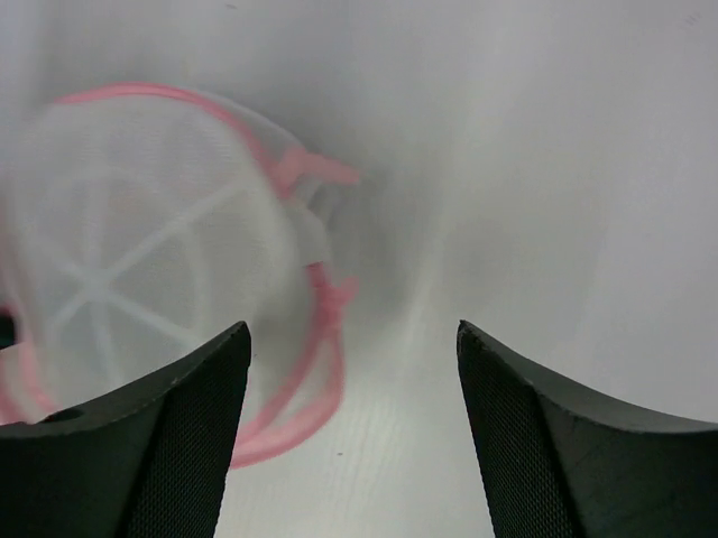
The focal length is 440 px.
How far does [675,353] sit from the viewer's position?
0.285 meters

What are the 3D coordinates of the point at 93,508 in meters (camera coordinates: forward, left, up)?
(0.064, 0.039, -0.035)

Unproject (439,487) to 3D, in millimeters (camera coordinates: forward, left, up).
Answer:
(290, -55, -144)

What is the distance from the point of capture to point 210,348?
120mm

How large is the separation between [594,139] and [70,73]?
0.321 meters

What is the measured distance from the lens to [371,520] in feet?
0.955

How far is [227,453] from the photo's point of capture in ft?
0.403

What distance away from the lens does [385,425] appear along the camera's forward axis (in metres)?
0.285

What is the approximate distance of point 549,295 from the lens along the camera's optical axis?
0.279 metres

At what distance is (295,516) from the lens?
11.39 inches

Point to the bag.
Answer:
[146,258]

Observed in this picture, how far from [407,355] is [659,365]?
6.55 inches

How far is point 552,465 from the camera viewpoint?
77 millimetres

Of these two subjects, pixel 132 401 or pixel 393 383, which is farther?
pixel 393 383

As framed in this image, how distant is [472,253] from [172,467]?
224 mm

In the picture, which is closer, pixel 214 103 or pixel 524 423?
pixel 524 423

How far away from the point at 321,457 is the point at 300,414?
0.035 metres
